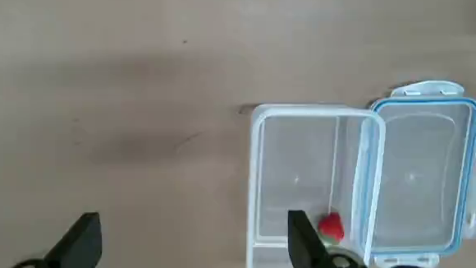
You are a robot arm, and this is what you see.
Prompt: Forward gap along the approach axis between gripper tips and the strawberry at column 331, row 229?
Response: 21.3 cm

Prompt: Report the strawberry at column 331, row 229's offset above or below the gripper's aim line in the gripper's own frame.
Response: down 12.5 cm

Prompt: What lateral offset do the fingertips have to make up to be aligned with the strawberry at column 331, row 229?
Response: right 14.9 cm

